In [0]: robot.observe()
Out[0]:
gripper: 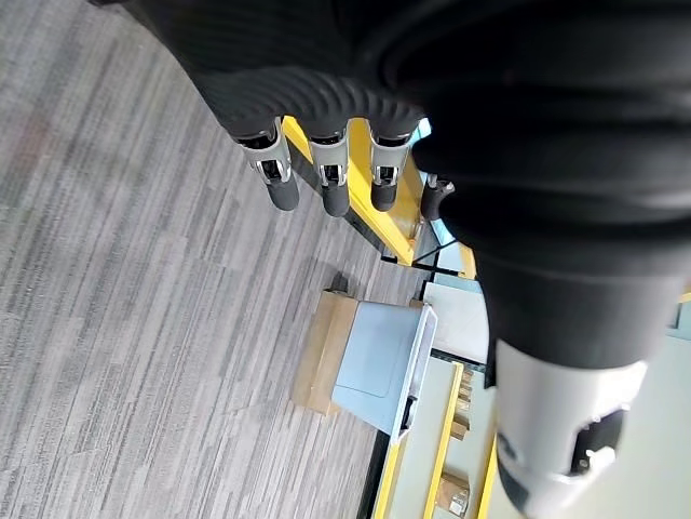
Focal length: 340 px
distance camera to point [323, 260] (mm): 1153
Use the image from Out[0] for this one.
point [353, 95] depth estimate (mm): 89
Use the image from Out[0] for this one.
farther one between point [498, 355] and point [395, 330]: point [395, 330]
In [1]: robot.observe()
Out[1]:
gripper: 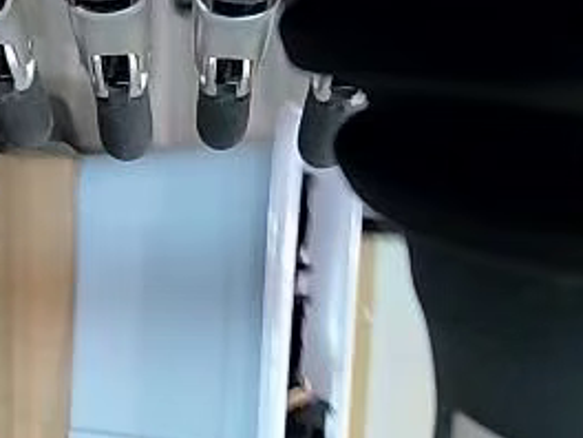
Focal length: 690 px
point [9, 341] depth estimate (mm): 706
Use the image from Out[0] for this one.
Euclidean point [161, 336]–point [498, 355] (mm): 724
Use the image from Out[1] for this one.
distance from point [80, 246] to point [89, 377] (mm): 136
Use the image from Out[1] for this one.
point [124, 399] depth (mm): 664
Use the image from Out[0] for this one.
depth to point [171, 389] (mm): 716
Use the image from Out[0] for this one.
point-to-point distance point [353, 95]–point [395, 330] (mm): 1035
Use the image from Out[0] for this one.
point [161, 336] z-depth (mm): 670
